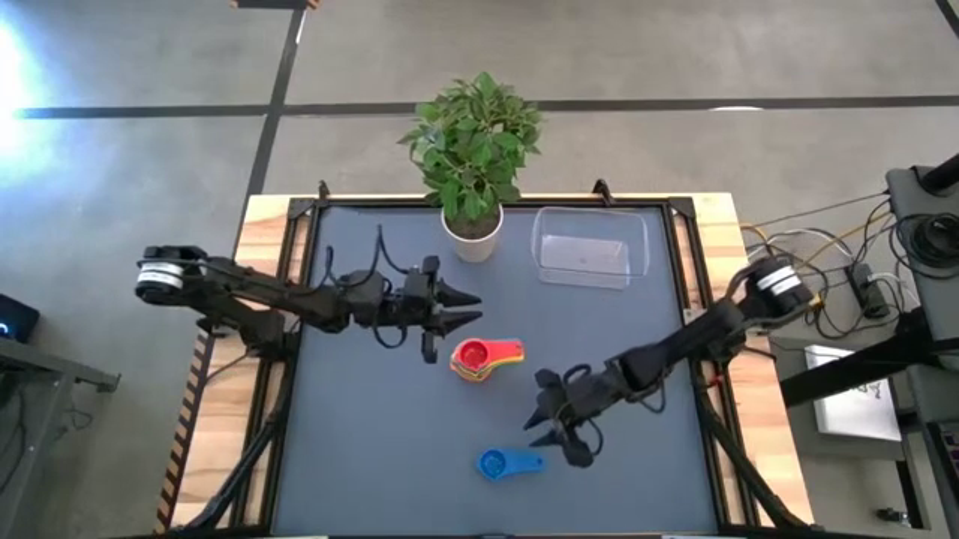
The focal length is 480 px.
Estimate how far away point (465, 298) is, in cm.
82.0
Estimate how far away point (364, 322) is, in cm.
80.2
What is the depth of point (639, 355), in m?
0.79
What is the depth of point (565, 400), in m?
0.80
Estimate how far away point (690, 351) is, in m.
0.73
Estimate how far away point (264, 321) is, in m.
0.90
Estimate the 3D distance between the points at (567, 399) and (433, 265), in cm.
32.1
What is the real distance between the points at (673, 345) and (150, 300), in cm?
78.2
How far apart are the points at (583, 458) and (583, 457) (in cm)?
0.2
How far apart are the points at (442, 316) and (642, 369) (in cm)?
33.8
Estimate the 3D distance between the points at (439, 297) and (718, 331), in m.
0.44
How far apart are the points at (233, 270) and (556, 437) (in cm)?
58.2
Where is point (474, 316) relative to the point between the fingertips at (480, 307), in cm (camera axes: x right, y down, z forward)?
-1.0, 1.4, -1.0
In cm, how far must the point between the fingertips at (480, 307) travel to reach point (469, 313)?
2.5
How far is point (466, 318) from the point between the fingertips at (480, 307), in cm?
3.1
